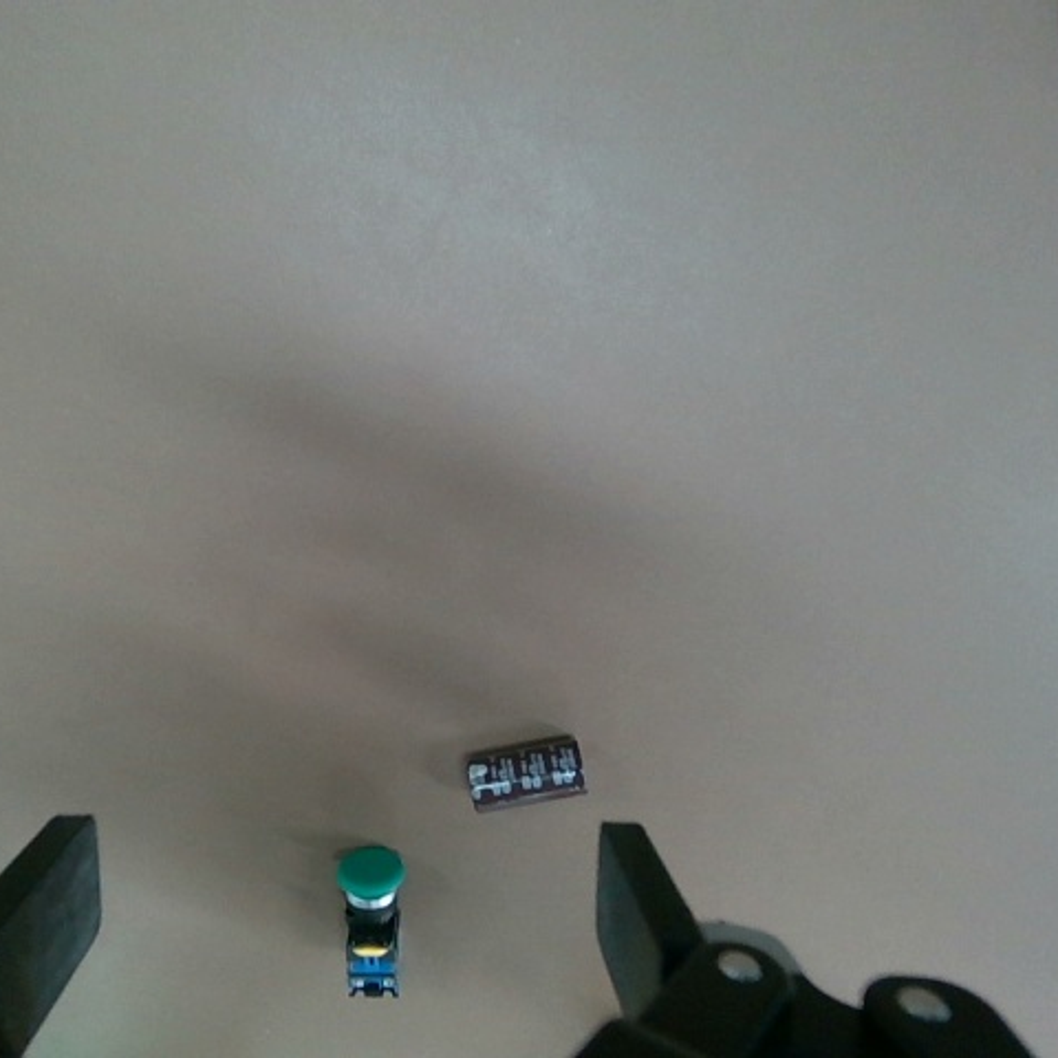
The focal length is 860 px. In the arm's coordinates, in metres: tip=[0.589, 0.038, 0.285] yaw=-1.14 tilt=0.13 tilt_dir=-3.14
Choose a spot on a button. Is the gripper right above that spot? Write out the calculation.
Button: at (366, 909)
Going straight down, the gripper lands at: (416, 518)
Offset right in the image ≈ -0.027 m
Offset up in the image ≈ -0.215 m
Image right, in the arm's axes = (cos(yaw), sin(yaw)) = (cos(-1.14), sin(-1.14)) = (0.418, -0.909)
Image up, in the arm's axes = (-sin(yaw), cos(yaw)) = (0.909, 0.418)
Move = offset right × image right + offset up × image up = -0.027 × (0.418, -0.909) + (-0.215) × (0.909, 0.418) = (-0.207, -0.065) m
Goal = tip + move = (0.589, 0.038) + (-0.207, -0.065) = (0.382, -0.027) m
Distance to move = √((-0.207)² + (-0.065)²) = 0.217 m
Lined up (within 0.02 m)? 0.217 ≥ 0.02, so no
